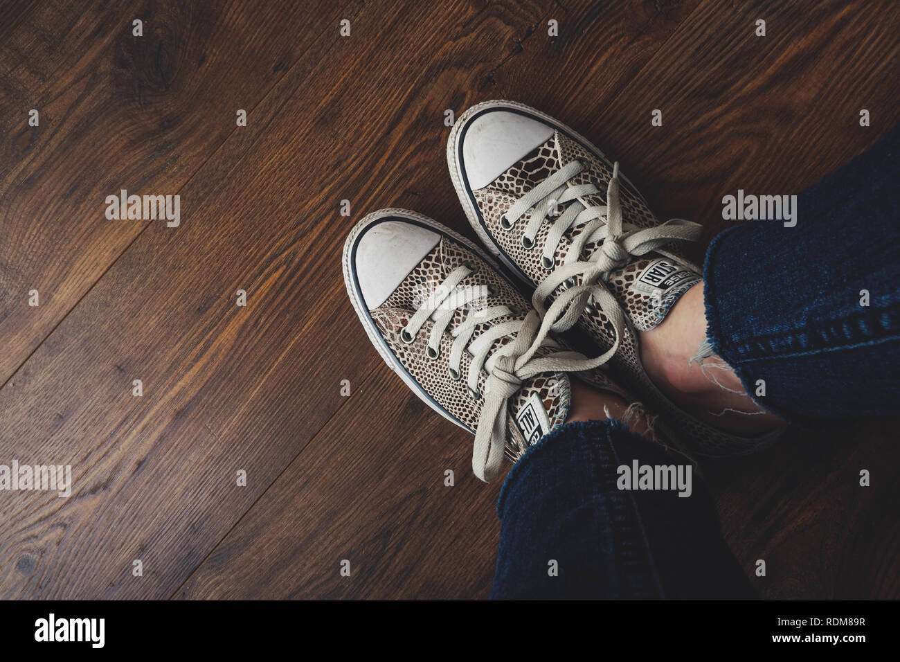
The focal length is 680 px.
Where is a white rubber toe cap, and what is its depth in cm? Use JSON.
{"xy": [390, 257], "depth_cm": 40.2}
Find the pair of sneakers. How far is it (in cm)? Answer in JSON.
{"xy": [541, 260], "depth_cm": 39.9}
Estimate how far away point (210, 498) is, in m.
0.42
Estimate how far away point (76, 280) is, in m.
0.42
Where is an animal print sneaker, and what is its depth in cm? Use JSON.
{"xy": [579, 244], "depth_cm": 38.6}
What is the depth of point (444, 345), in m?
0.40
